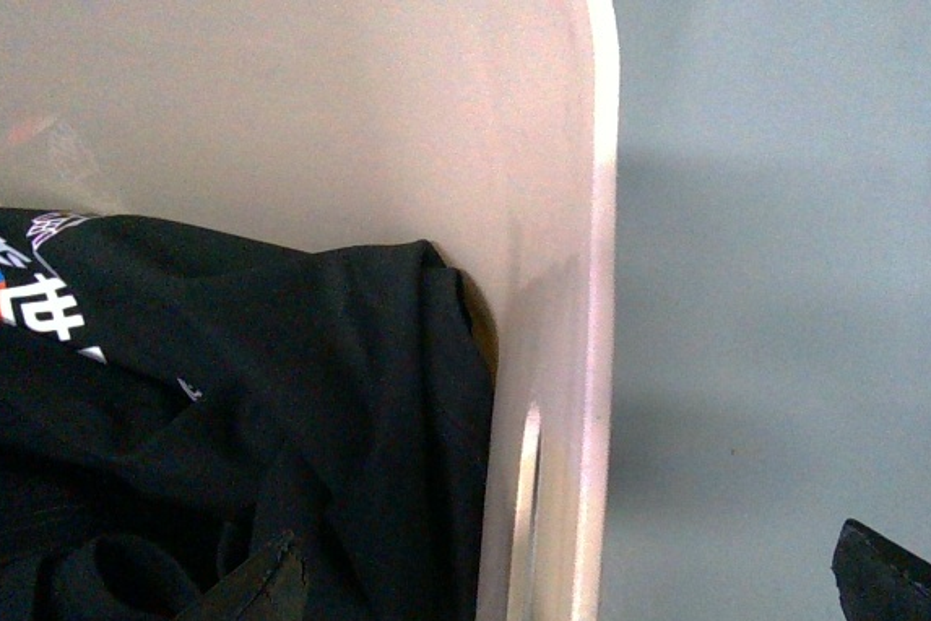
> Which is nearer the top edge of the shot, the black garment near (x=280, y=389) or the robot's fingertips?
The black garment near (x=280, y=389).
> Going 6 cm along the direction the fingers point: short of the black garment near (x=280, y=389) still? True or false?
True.
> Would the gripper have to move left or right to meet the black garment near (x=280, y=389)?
Left.
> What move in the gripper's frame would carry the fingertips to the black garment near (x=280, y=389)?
Left by 8.1 cm / down by 3.5 cm / forward by 11.1 cm.
